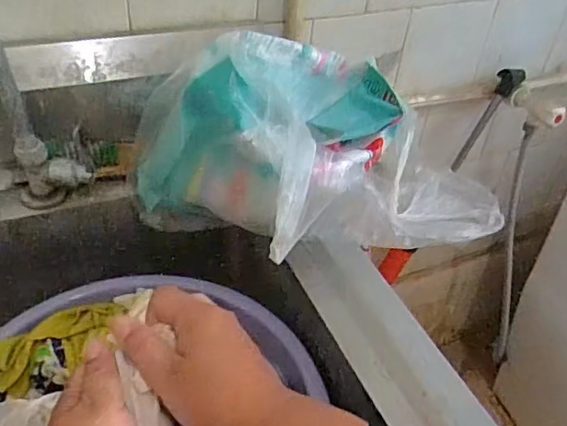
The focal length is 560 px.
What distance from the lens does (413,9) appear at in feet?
2.48

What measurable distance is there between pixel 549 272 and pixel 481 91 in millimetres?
348

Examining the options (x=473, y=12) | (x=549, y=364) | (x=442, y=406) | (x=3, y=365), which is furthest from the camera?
(x=549, y=364)

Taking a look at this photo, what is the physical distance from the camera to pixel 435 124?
883 millimetres

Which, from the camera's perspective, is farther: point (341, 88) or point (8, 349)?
point (341, 88)

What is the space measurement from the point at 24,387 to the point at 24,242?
0.491ft

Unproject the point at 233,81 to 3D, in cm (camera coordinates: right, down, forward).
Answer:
(-3.9, -10.1, 43.4)

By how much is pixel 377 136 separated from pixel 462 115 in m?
0.36

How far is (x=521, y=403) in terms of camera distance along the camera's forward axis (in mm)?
1137

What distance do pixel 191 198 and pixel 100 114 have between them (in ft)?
0.47

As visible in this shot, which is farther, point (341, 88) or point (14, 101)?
point (341, 88)

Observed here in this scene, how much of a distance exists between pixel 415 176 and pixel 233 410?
35.9cm

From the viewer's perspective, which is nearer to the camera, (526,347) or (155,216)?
(155,216)

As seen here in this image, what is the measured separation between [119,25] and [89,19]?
0.103 ft

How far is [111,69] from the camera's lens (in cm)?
59.1

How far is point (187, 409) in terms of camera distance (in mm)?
337

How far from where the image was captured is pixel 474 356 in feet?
4.30

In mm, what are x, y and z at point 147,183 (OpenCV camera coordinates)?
(-137, -29, 568)

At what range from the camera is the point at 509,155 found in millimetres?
1006

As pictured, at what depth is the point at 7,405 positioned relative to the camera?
1.583 ft

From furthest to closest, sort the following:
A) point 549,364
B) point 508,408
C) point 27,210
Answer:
point 508,408, point 549,364, point 27,210

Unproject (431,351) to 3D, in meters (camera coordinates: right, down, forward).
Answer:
(0.121, 0.113, 0.459)

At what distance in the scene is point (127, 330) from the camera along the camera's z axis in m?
0.36
